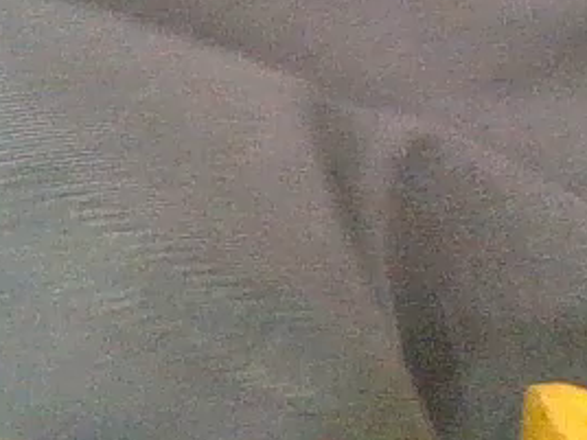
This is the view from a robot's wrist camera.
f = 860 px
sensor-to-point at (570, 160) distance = 0.214 metres
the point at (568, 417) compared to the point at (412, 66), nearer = the point at (568, 417)
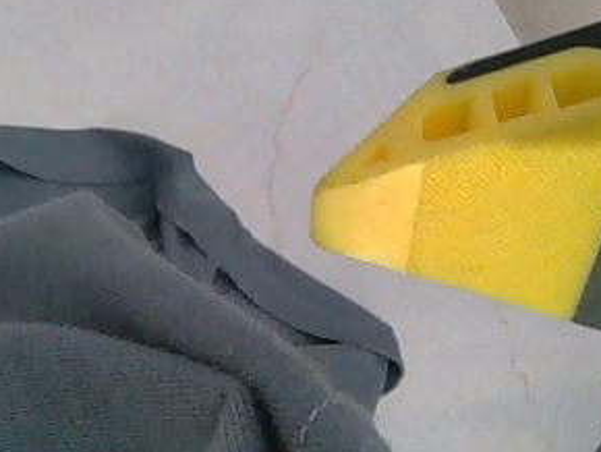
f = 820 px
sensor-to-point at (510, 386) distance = 0.518 metres
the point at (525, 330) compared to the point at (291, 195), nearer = the point at (291, 195)
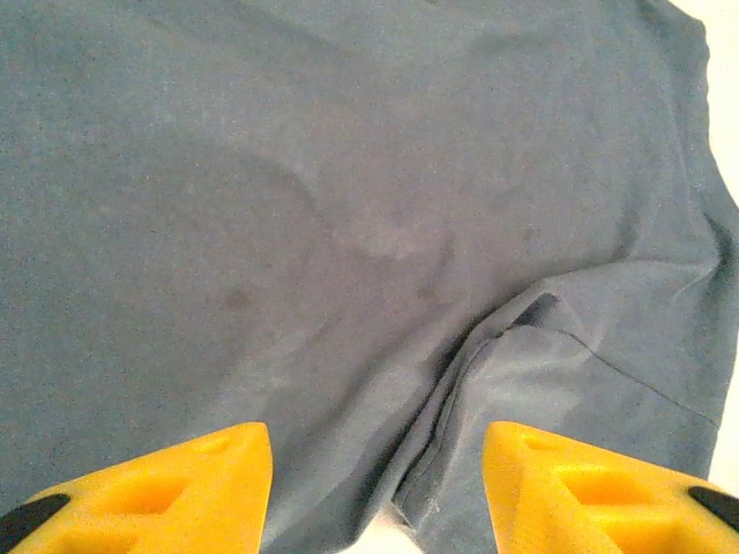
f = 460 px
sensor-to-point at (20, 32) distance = 0.179 metres
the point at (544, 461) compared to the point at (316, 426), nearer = the point at (544, 461)
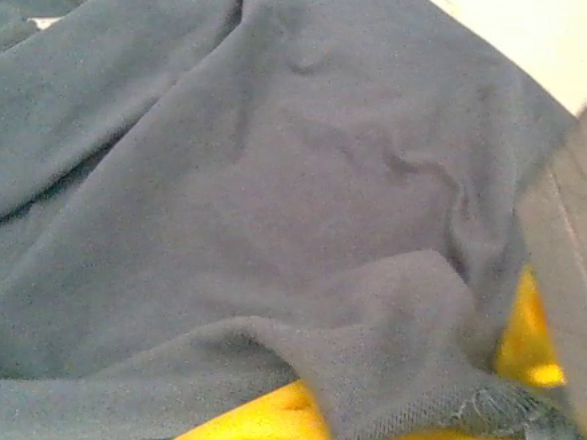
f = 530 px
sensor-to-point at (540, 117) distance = 0.301 metres
